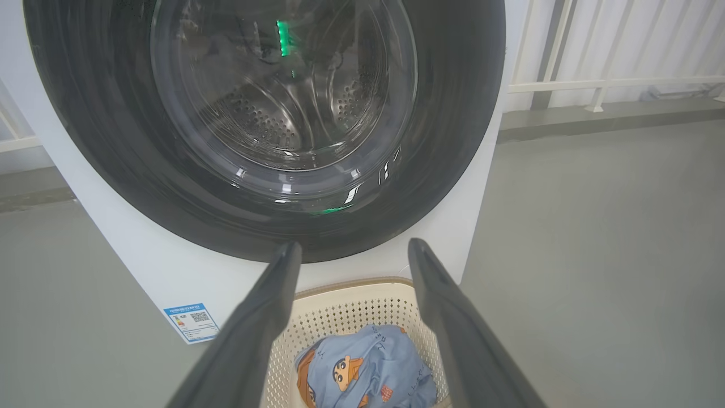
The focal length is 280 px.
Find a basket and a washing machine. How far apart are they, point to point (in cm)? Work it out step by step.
Basket: at (336, 309), depth ≈ 49.7 cm
Washing machine: at (252, 125), depth ≈ 36.9 cm
Difference in the image plane ≈ 31.1 cm
Depth difference = 49.7 − 36.9 = 12.8 cm
Total distance = √(difference in the image plane² + depth difference²) = √(31.1² + 12.8²) = 33.6 cm
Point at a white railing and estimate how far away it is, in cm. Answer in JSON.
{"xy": [640, 44], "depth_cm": 117.2}
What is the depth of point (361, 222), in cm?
39.8
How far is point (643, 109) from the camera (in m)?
1.306
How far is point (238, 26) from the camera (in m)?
0.299
